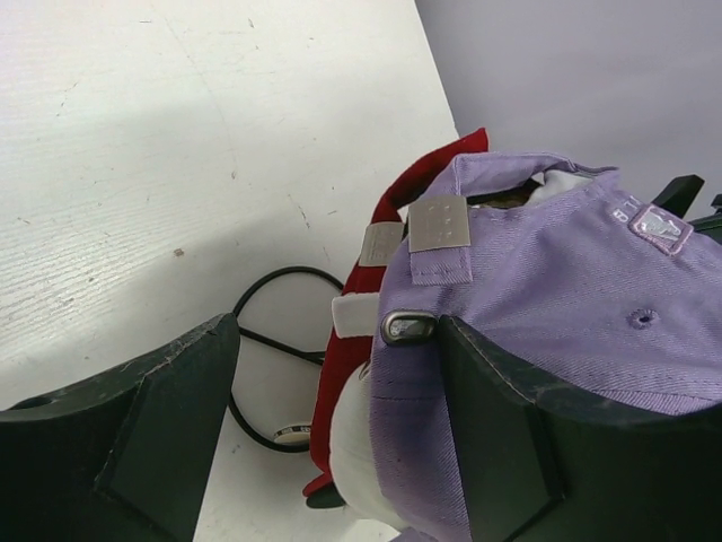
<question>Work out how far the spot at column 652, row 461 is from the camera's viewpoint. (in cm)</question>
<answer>I'd estimate 4.6 centimeters.</answer>
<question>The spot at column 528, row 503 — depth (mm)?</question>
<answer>Maybe 72 millimeters.</answer>
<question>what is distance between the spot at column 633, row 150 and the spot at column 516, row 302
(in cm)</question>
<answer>Around 44.6 centimeters.</answer>
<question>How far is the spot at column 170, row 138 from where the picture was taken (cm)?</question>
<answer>30.3 centimeters.</answer>
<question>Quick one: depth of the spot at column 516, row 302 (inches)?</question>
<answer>Roughly 5.7 inches from the viewpoint.</answer>
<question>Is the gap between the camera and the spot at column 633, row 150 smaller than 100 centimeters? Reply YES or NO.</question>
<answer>YES.</answer>
